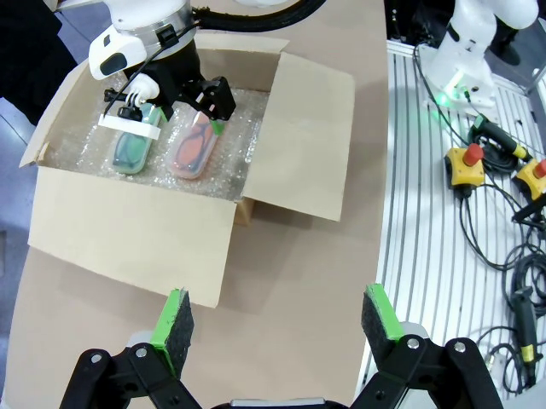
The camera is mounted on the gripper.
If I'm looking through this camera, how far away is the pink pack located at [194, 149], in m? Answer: 0.478
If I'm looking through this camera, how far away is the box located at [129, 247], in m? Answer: 0.366
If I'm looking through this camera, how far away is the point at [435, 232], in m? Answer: 0.589
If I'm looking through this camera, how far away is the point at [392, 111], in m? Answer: 0.700
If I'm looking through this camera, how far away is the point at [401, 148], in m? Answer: 0.663
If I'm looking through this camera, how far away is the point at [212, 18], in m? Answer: 0.274
